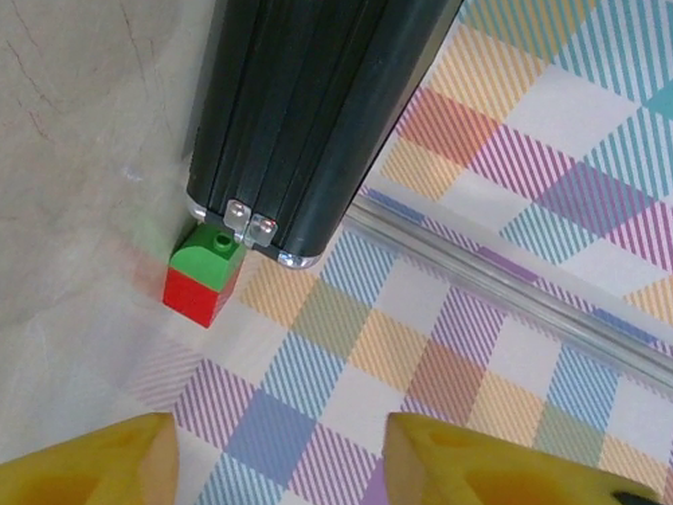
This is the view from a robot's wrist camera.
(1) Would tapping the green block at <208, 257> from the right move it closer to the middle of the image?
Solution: No.
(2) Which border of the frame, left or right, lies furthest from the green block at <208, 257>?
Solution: Right.
